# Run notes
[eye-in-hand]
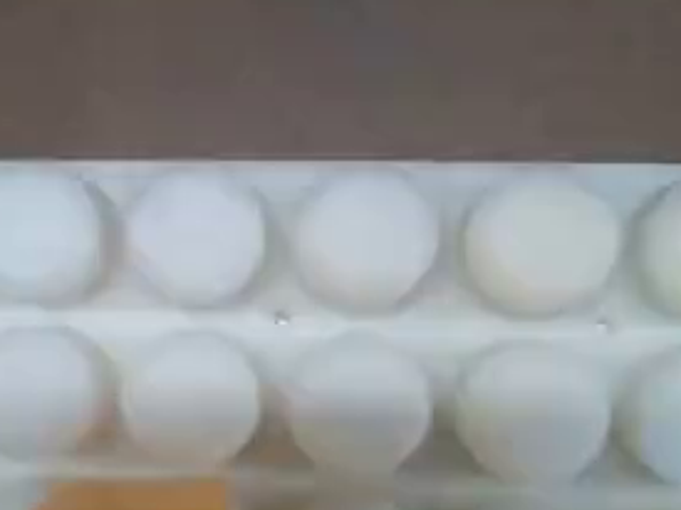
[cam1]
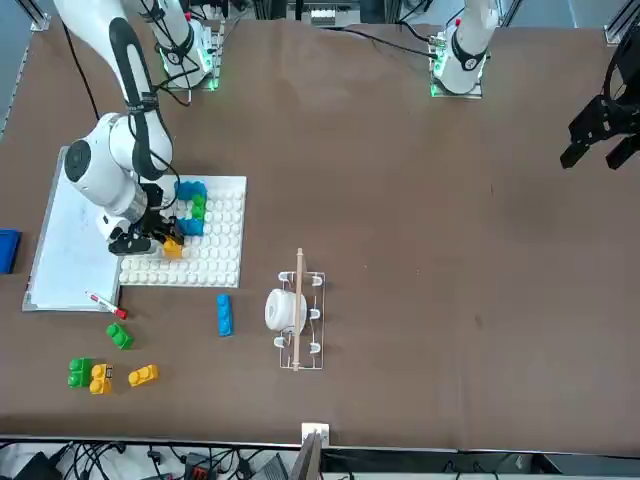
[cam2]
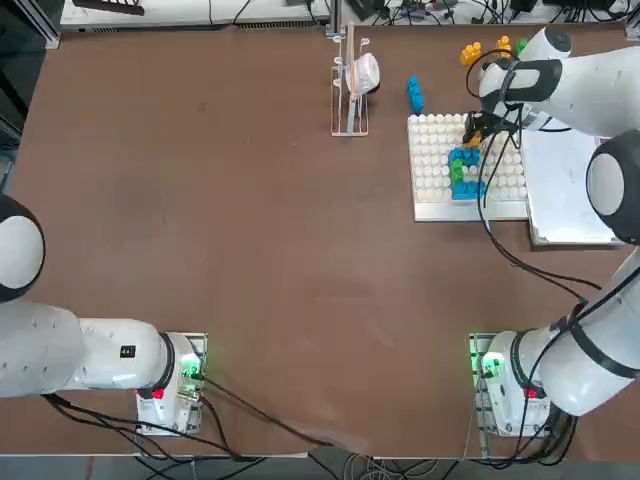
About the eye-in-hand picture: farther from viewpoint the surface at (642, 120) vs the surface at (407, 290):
the surface at (642, 120)
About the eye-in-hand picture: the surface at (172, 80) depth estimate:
8.6 inches
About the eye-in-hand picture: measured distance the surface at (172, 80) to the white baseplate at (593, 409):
4.5 inches
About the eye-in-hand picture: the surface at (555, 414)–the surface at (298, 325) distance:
2.0 inches
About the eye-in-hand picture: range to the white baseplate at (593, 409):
7.0 inches
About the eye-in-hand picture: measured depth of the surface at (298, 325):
7.3 inches
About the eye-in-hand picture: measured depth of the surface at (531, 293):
7.1 inches
